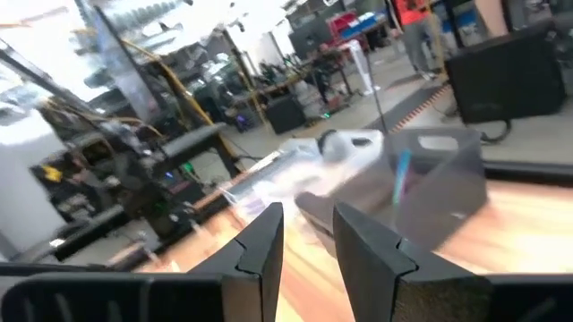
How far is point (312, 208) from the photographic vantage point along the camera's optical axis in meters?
0.362

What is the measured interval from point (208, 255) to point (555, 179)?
50.1 centimetres

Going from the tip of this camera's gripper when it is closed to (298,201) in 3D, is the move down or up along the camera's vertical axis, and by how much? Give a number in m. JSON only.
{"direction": "down", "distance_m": 0.030}

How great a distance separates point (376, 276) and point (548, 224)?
29.8 cm

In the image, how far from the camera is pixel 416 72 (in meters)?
4.197

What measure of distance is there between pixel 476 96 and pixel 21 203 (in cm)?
627.2

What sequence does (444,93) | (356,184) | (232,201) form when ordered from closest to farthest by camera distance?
(356,184), (232,201), (444,93)

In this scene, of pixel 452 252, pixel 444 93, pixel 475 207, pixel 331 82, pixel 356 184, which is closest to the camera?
pixel 452 252

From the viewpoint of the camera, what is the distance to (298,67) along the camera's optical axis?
4546 mm

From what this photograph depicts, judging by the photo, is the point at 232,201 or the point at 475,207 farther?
the point at 232,201

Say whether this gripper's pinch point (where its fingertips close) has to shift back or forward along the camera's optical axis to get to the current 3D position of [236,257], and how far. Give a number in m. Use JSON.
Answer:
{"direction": "back", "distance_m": 0.045}

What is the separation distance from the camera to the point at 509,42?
1.787 metres

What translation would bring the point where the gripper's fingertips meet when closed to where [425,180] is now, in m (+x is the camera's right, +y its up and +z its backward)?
(0.121, 0.002, -0.161)

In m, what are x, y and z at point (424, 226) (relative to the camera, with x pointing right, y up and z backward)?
(0.137, -0.063, -0.281)

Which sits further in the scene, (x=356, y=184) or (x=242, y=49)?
(x=242, y=49)

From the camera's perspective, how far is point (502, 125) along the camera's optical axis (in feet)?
6.621

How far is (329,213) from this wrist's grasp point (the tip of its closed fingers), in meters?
0.263

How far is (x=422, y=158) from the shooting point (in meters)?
0.388

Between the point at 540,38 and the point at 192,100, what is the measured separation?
6.615 feet

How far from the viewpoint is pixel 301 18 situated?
187.49 inches

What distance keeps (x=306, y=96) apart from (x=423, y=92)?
1.901 metres

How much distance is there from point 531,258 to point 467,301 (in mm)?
283

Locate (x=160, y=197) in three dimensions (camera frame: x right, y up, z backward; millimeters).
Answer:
(-270, -76, -631)

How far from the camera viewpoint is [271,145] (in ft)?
14.471

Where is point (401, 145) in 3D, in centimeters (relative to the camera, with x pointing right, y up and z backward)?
(16.6, 2.4, -41.2)

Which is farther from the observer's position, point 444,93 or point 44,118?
point 44,118

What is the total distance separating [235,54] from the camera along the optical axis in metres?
4.917
